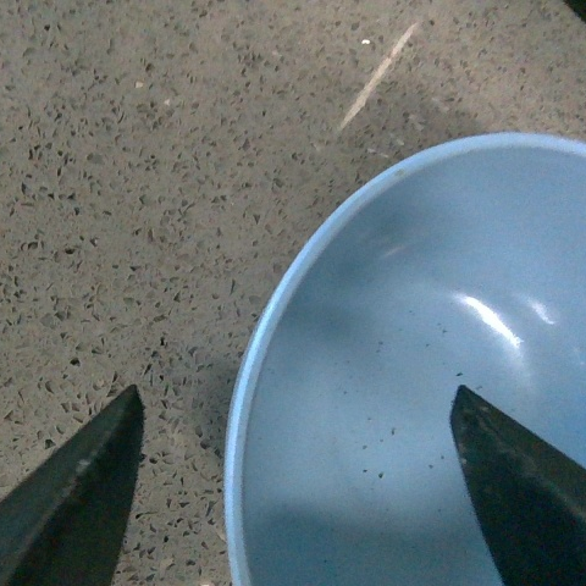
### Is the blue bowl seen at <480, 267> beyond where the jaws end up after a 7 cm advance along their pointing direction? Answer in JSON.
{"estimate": false}

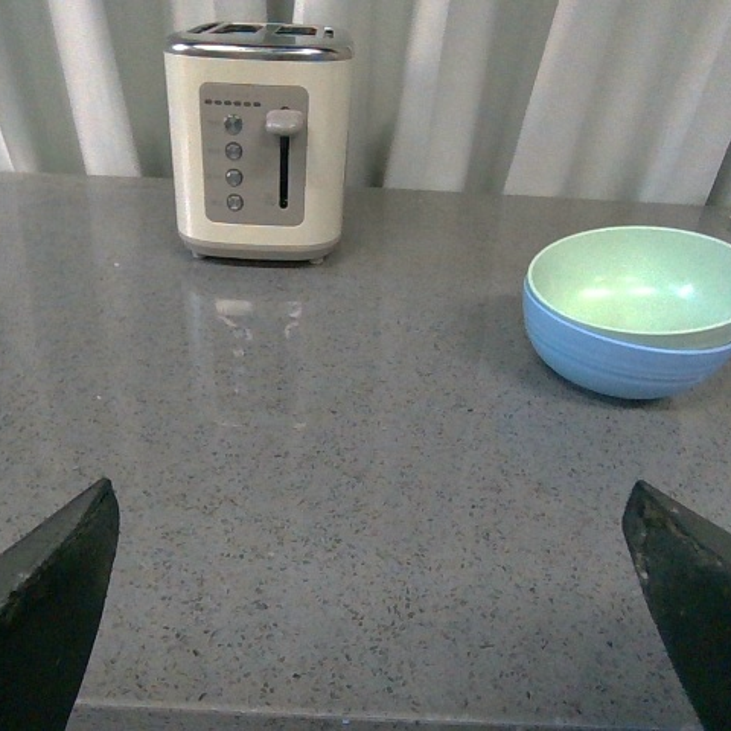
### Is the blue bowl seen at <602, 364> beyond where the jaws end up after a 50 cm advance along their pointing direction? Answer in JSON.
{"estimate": false}

